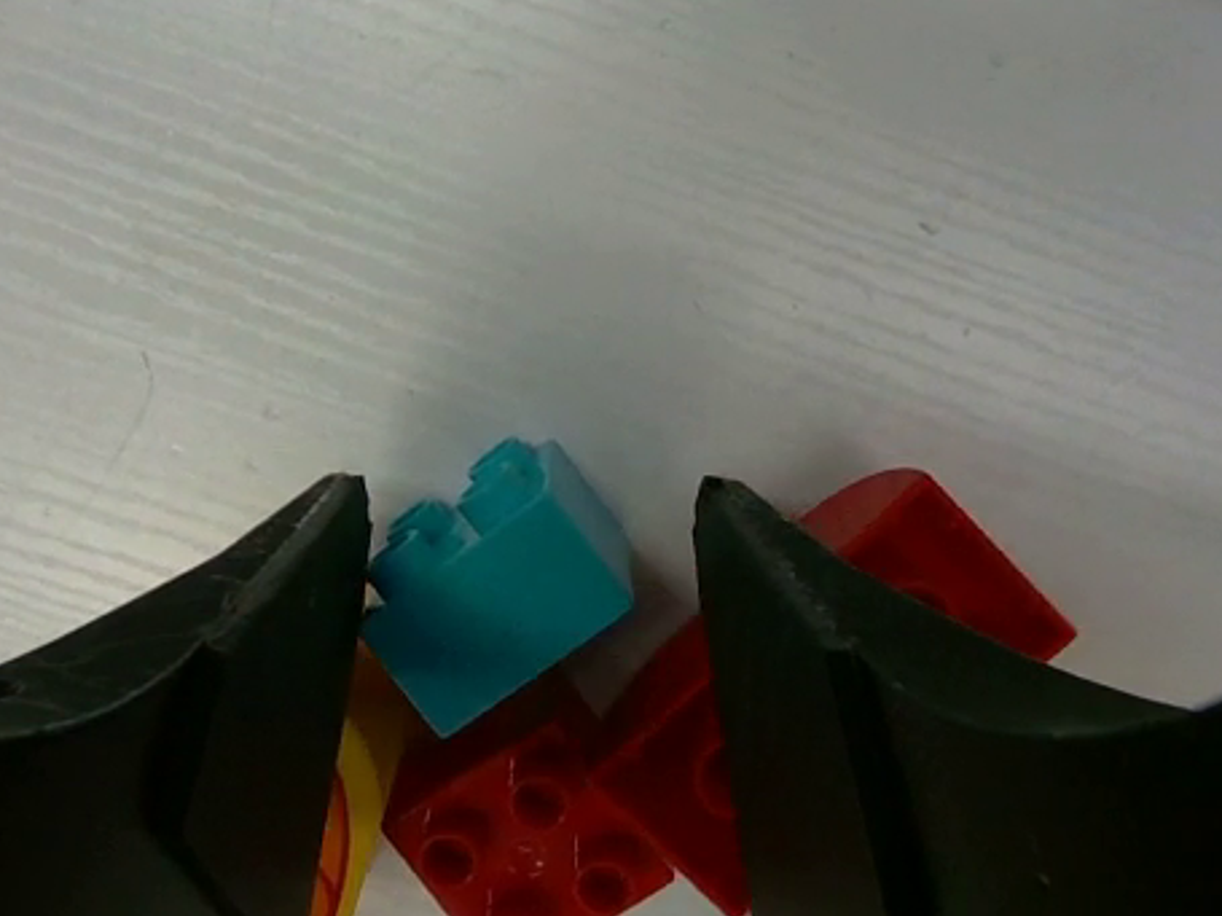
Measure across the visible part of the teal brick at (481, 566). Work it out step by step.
Physical span ~ 2.9 cm
Opposite edges: (435, 501), (552, 665)
Apparent span = sqrt((552 - 435)**2 + (665 - 501)**2) = 201 px
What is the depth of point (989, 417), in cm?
16.1
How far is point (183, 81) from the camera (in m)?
0.157
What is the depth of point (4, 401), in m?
0.165
